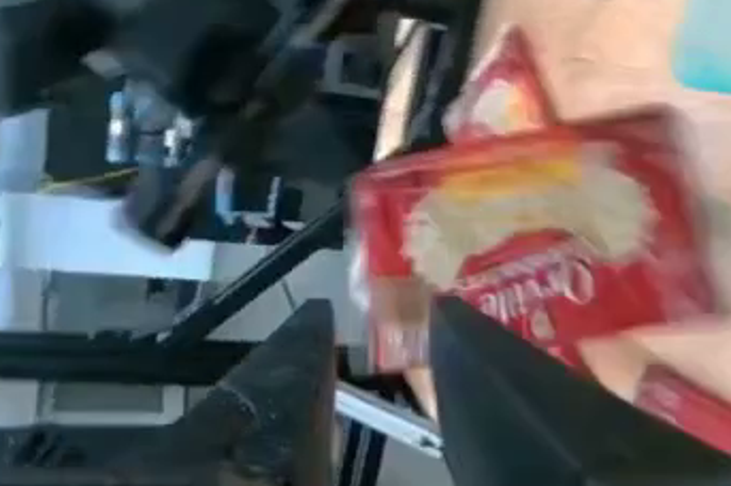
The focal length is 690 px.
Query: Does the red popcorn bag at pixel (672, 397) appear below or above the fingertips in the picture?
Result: In the picture, the red popcorn bag at pixel (672, 397) is below the fingertips.
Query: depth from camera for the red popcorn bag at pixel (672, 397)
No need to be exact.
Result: 0.34 metres, roughly.
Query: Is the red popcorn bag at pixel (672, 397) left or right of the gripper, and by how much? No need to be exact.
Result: It comes to 0.17 metres right.
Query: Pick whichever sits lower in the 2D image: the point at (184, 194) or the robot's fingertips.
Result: In the 2D image, the robot's fingertips appear lower than the point at (184, 194).
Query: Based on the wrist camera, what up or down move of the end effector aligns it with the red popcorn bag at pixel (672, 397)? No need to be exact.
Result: 0.15 metres down relative to the gripper axis.
